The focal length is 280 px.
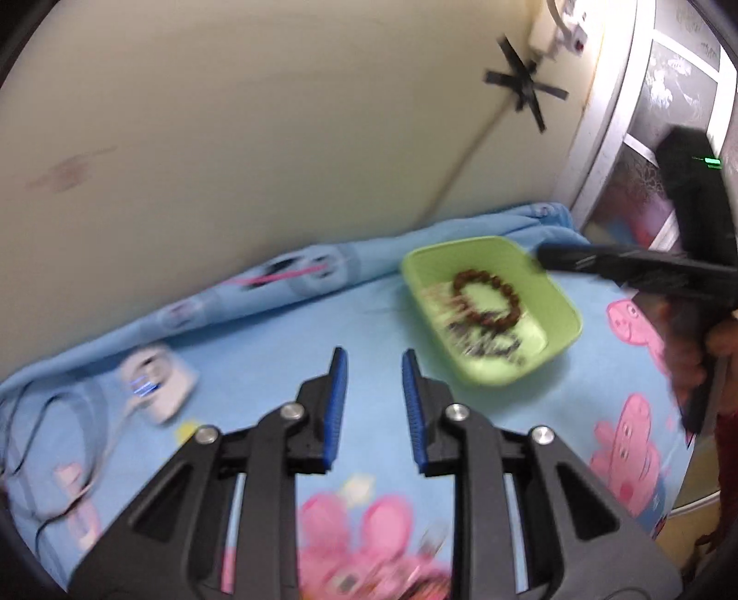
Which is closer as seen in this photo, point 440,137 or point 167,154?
point 167,154

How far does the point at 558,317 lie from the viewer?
0.947 feet

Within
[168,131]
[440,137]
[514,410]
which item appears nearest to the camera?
[168,131]

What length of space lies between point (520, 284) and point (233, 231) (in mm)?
342

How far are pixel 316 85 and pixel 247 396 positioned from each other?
10.88 inches

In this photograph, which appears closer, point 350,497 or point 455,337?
point 350,497

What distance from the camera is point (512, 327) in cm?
30.7

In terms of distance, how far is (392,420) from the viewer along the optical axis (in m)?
0.234

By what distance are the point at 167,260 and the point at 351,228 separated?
203mm

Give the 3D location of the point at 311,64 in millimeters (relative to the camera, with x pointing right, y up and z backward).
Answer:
(-48, 179, -166)

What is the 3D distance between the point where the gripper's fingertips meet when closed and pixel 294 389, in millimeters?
142

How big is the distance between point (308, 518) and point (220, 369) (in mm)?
162

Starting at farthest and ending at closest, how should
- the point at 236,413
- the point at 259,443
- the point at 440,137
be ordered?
the point at 440,137 → the point at 236,413 → the point at 259,443

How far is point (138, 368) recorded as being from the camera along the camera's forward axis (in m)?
0.213

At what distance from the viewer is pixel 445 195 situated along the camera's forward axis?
0.358 metres

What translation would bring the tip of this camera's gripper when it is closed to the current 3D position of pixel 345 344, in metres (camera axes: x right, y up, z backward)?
(-0.027, -0.015, -0.147)

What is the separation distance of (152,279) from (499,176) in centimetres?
47.7

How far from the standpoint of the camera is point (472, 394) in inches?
10.03

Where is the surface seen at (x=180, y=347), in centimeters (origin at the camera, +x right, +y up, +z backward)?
(-20.4, -5.7, -24.9)

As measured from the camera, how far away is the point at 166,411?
0.643 feet

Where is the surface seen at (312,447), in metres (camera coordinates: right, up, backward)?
(-0.016, -0.042, -0.068)

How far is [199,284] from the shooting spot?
25.5 cm

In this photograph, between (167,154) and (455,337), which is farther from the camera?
(455,337)

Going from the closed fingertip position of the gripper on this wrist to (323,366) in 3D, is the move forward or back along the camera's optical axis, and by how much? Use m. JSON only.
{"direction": "forward", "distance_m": 0.129}

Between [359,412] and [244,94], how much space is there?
0.278 metres

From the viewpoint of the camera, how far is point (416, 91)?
227 mm

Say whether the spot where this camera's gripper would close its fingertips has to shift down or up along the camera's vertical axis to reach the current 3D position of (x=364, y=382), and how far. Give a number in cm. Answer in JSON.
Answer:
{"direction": "down", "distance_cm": 4.8}
